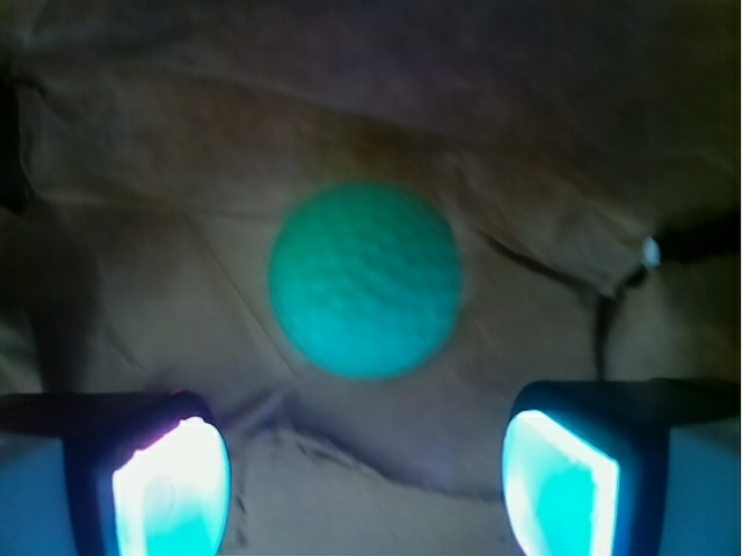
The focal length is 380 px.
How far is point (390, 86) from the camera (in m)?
0.072
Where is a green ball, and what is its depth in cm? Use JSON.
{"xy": [365, 280], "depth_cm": 6.5}
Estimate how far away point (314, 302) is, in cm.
6.6
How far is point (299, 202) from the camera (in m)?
0.099
